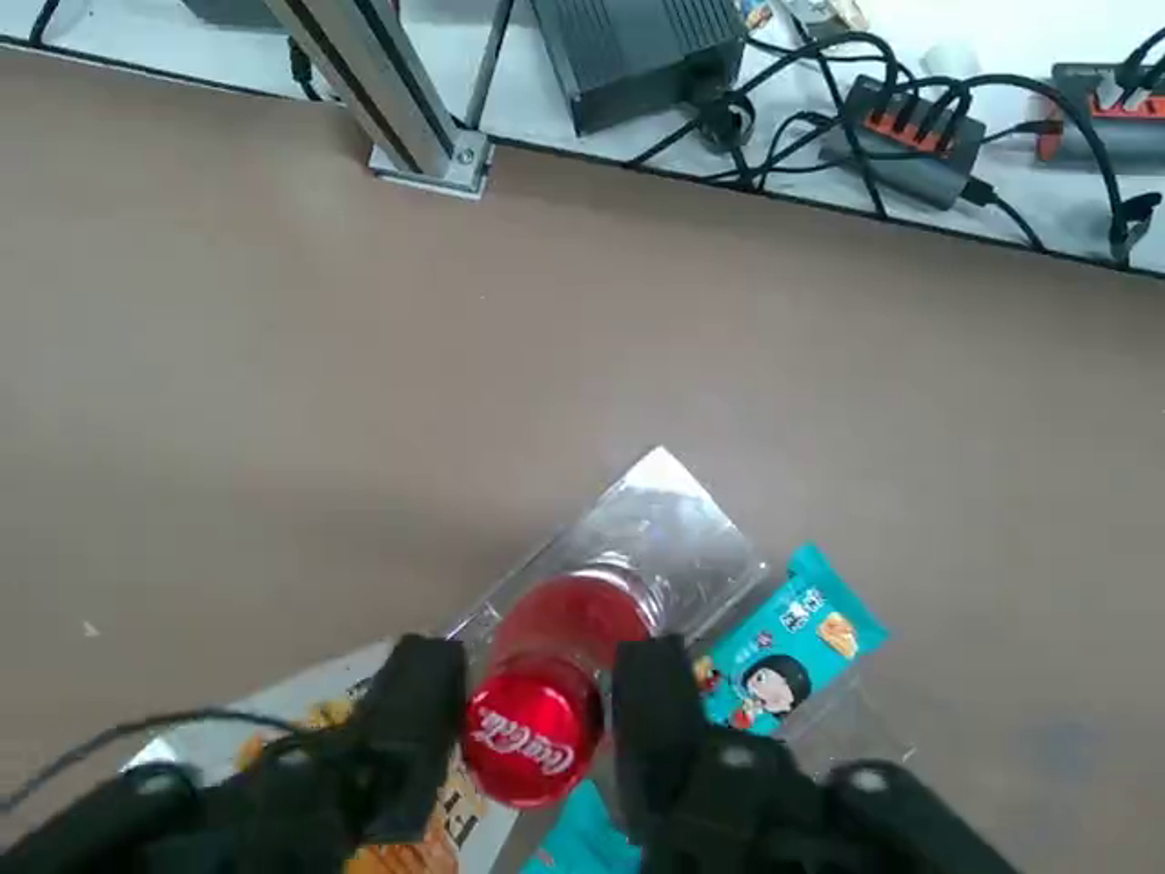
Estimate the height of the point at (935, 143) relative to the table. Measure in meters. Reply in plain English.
Its height is 0.021 meters.
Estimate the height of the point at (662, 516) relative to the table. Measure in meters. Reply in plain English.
Its height is 0.148 meters.
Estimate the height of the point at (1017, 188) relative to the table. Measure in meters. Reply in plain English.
Its height is 0.000 meters.
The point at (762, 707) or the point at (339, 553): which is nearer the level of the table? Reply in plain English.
It's the point at (339, 553).
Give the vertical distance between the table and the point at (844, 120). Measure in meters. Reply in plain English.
It's 0.023 meters up.
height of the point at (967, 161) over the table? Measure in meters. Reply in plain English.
It's 0.020 meters up.
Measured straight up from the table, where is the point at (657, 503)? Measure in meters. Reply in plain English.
It's 0.148 meters up.
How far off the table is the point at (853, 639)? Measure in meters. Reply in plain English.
Its height is 0.127 meters.
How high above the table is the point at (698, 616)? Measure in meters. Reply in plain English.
Its height is 0.147 meters.
